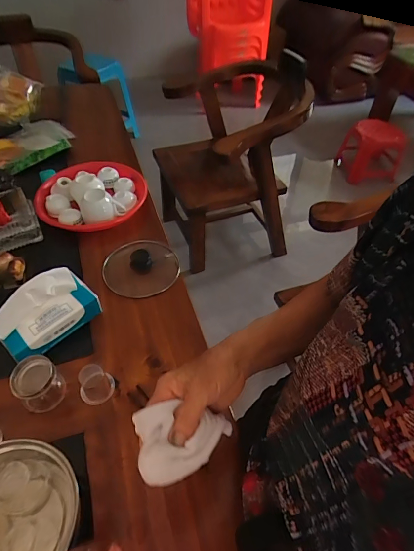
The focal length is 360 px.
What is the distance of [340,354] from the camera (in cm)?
28.2

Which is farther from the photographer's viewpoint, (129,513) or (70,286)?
(70,286)

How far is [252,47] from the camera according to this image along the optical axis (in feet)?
7.54

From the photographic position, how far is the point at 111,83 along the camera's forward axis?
1.70 metres

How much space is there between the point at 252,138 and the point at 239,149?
0.05 m

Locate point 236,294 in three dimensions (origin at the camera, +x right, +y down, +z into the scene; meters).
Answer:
(0.130, 0.085, 1.600)

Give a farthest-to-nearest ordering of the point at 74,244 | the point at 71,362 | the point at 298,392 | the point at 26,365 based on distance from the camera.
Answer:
the point at 74,244 → the point at 71,362 → the point at 26,365 → the point at 298,392

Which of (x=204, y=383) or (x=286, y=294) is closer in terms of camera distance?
(x=204, y=383)

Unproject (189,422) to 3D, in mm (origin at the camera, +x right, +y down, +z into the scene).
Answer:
(-15, 132, 325)

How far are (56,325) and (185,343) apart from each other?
0.22 meters

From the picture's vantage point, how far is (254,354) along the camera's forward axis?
374mm

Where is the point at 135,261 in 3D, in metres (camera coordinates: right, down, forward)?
(-0.141, -0.027, 0.716)

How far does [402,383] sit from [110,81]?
184.3 centimetres

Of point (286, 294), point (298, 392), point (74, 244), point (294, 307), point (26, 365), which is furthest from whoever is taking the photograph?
point (286, 294)

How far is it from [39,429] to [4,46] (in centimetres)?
169.1

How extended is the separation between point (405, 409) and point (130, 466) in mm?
400

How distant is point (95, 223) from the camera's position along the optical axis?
780mm

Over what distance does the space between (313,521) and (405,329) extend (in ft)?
0.61

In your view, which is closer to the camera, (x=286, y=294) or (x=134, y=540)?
(x=134, y=540)

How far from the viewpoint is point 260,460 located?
0.40 metres

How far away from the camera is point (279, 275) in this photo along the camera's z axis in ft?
5.31

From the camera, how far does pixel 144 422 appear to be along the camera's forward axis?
320 millimetres

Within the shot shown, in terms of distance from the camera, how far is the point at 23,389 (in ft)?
1.68
